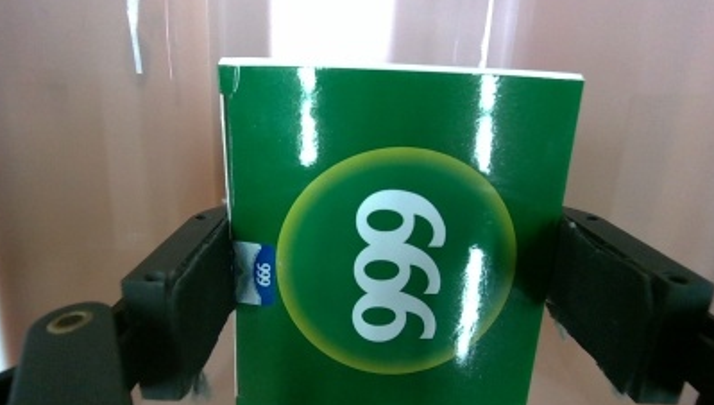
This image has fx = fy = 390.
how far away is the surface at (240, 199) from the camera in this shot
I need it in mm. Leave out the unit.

84

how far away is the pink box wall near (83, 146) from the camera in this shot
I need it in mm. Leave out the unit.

187

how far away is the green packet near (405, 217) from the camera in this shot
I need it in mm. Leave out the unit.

84

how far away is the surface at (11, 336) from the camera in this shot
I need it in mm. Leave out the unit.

212

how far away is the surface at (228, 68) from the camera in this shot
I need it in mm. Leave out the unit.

78

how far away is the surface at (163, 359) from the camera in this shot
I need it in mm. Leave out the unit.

67

